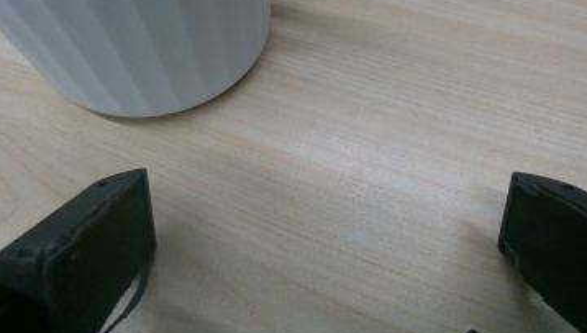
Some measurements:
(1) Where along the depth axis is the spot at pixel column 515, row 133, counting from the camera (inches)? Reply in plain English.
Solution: The distance between the lens and the spot at pixel column 515, row 133 is 5.1 in.
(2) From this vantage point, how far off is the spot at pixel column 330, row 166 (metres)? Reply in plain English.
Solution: Along the camera's viewing axis, the spot at pixel column 330, row 166 is 0.125 m out.
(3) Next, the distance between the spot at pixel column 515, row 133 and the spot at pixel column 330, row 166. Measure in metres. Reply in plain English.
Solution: Between the spot at pixel column 515, row 133 and the spot at pixel column 330, row 166, the distance is 0.070 m.
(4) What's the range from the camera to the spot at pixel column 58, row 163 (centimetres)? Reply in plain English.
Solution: Seen from the camera, the spot at pixel column 58, row 163 lies at a depth of 12.6 cm.
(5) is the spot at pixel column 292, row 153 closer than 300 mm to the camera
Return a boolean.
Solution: True
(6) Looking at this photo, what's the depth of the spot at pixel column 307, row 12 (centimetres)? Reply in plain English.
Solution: The estimated depth of the spot at pixel column 307, row 12 from the camera is 16.1 cm.
